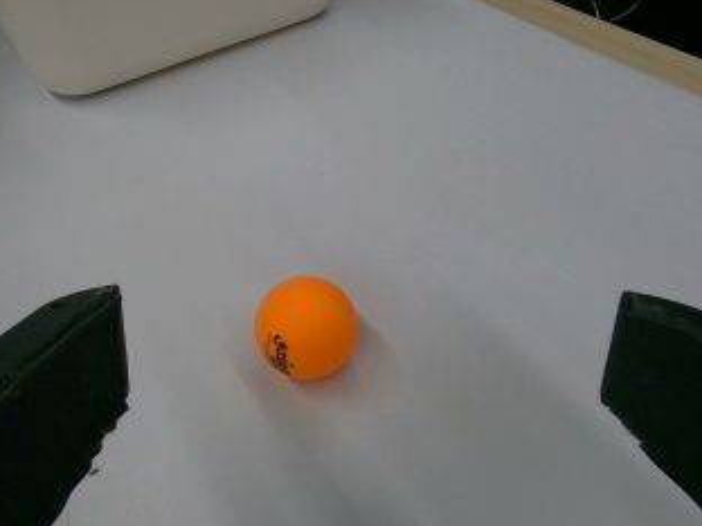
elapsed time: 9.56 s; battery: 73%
Depth reading at pixel column 79, row 228? No need to be exact. Spell it out. Two hundred fifty-two millimetres
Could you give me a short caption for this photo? Orange ball between two gripper fingers
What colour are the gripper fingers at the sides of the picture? They are a very dark colour, close to black.
Which is farther away in this picture, pixel column 421, row 70 or pixel column 309, row 493? Pixel column 421, row 70
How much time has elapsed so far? The elapsed time is 9.56 s.
Estimate how far from the lens the small glossy orange ball located at column 309, row 327 is. No need to be exact. Spell it out. One hundred seventy-six millimetres
How far away does pixel column 581, row 131 sit from the point where this was shot? No need to be exact. Spell it out. Three hundred nine millimetres
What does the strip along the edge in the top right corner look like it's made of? It looks like pale wood.
